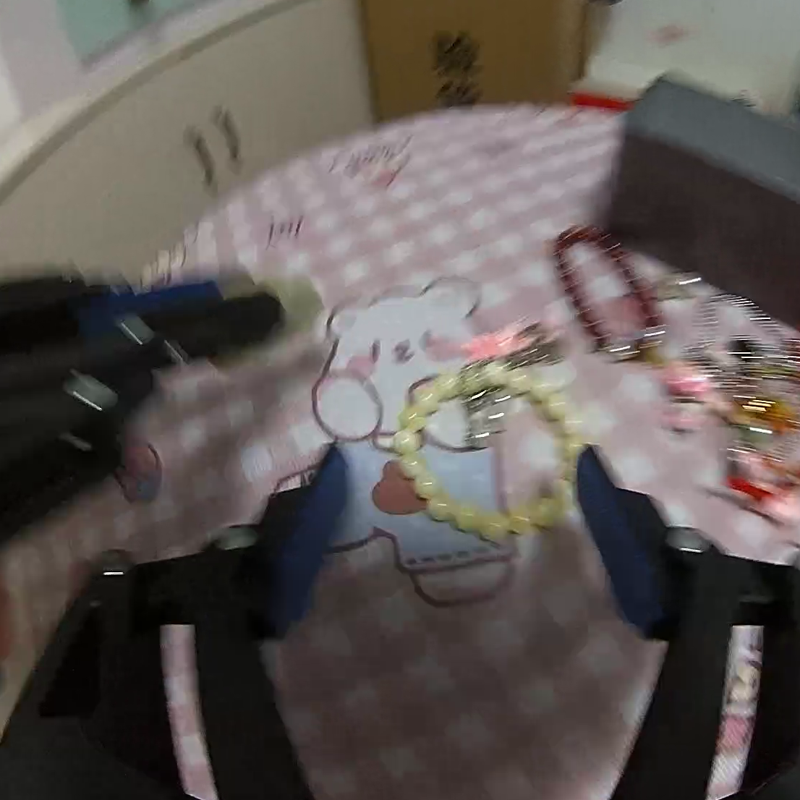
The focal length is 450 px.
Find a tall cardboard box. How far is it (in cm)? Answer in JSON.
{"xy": [466, 23], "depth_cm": 75.8}
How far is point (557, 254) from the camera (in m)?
0.210
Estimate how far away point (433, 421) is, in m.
0.164
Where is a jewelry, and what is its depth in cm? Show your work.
Pixel: (487, 375)
Edge pixels: (411, 481), (576, 421)
Size in the image = sqrt((576 - 411)^2 + (481 - 421)^2) = 176 px
Actual size: about 6.4 cm
Distance = focal length * actual size / size in the image = 450 * 6.4 / 176 = 16.4 cm
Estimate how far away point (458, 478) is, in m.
0.150
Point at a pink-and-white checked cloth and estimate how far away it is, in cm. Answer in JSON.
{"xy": [458, 670], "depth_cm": 11.0}
